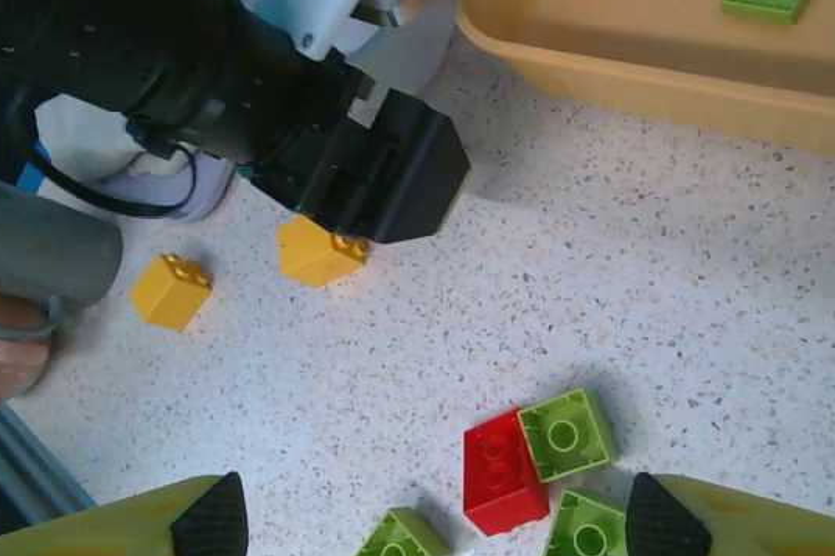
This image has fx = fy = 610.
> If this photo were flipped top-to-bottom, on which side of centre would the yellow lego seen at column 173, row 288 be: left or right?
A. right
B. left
B. left
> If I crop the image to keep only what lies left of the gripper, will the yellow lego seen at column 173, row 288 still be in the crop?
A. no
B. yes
B. yes
